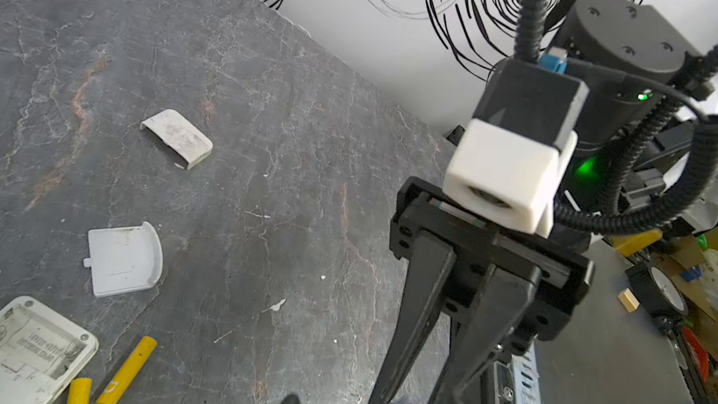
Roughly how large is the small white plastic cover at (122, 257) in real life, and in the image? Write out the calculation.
True size ~ 4.7 cm
Edge pixels: (117, 228), (128, 291)
Size in pixels = sqrt((128 - 117)**2 + (291 - 228)**2) = 64 px
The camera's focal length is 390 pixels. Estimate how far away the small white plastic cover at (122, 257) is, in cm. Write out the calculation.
Depth = focal length * true size / size in pixels = 390 * 4.7 / 64 = 28.6 cm
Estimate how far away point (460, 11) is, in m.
0.611
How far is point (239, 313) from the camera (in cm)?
31.4
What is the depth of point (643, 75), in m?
0.174
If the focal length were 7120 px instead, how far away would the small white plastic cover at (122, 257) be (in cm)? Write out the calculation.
Depth = focal length * true size / size in pixels = 7120 * 4.7 / 64 = 522.9 cm
